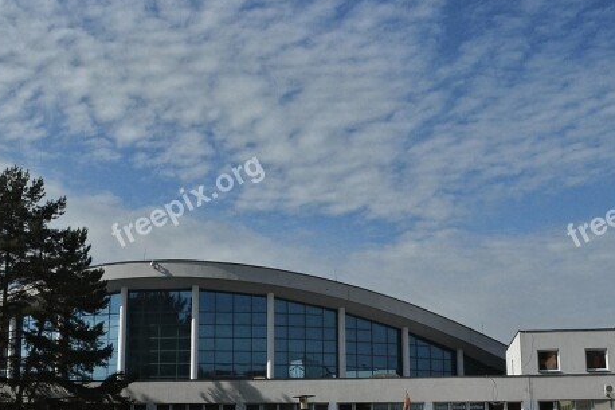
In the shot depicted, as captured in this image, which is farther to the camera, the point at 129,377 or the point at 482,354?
the point at 482,354

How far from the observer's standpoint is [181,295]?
63526 millimetres

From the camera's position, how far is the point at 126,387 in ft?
191

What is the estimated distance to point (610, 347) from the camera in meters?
57.4

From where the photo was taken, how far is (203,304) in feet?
208

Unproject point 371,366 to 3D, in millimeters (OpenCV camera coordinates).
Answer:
(4122, 10485, 63696)

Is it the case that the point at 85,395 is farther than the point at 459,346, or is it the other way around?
the point at 459,346

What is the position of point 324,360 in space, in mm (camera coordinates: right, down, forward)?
(1074, 10061, 62995)

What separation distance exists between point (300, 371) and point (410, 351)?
25.7ft

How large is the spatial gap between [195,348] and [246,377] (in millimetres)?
3738

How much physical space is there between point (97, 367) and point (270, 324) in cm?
1144

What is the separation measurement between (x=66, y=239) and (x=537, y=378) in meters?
27.6

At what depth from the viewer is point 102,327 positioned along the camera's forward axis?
2180 inches

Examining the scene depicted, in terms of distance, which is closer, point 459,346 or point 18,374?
point 18,374

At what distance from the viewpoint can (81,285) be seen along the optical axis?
52.4 meters

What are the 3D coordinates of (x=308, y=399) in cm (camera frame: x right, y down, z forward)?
(2, 494, 2467)

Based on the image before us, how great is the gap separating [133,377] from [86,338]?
3988 mm

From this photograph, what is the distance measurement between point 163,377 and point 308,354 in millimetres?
9477

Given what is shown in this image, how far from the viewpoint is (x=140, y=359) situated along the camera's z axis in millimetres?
62721

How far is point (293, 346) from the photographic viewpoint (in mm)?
62974

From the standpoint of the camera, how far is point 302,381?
5858 cm
